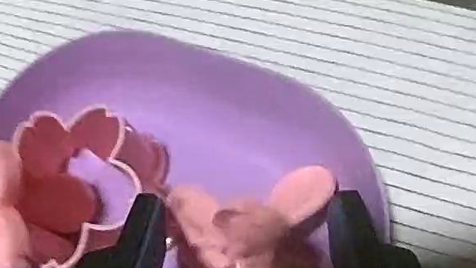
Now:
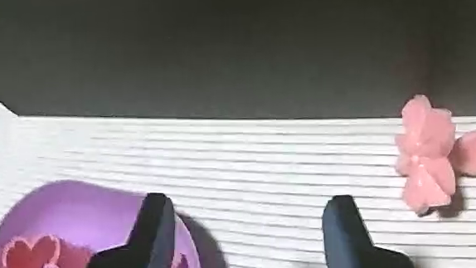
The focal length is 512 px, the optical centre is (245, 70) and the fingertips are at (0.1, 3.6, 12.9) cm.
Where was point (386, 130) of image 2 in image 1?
out of view
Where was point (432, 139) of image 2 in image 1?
out of view
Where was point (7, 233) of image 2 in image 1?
[22, 103]
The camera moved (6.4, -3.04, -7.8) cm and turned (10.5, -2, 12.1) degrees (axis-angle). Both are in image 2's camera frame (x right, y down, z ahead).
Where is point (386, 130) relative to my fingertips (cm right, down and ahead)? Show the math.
Same point in image 1: out of view, so can't triangulate
Depth ≈ 21.4 cm
Right of the camera ≈ 6.1 cm
Down from the camera ≈ 2.6 cm
From the fingertips = (right, down, depth) - fingertips = (6.1, 2.6, 21.4) - (0.1, 3.6, 12.9) = (6.0, -1.0, 8.5) cm
Would closing now pinch that exact spot? no
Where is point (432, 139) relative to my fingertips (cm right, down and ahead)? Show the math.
Same point in image 1: out of view, so can't triangulate
Depth ≈ 17.1 cm
Right of the camera ≈ 6.6 cm
Down from the camera ≈ 2.4 cm
From the fingertips = (right, down, depth) - fingertips = (6.6, 2.4, 17.1) - (0.1, 3.6, 12.9) = (6.5, -1.2, 4.2) cm
Would closing now pinch that exact spot? no
